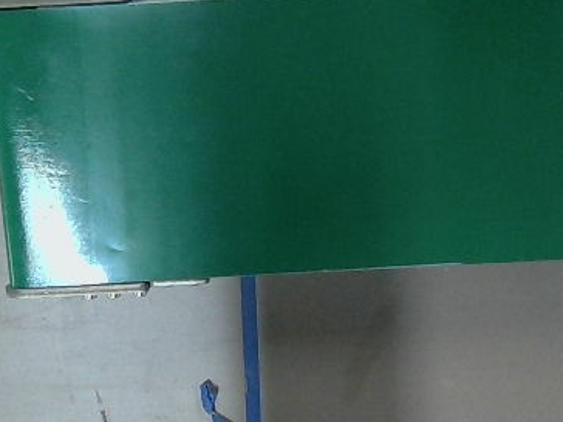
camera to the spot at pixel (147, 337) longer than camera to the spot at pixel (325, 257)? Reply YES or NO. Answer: YES
